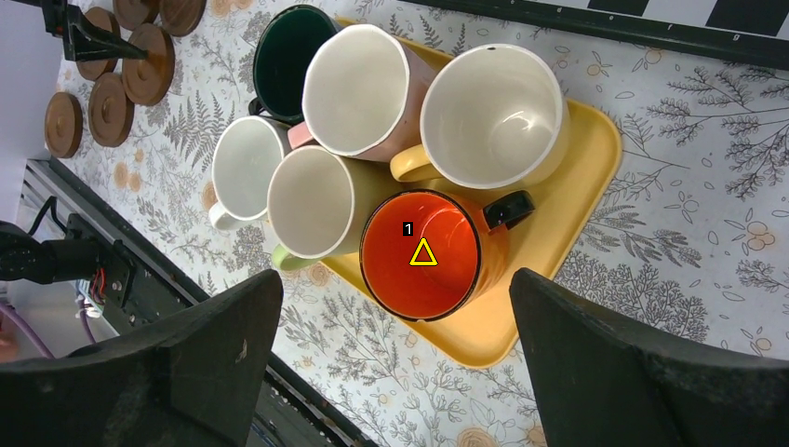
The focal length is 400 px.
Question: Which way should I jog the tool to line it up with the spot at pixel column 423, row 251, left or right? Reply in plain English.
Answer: Right.

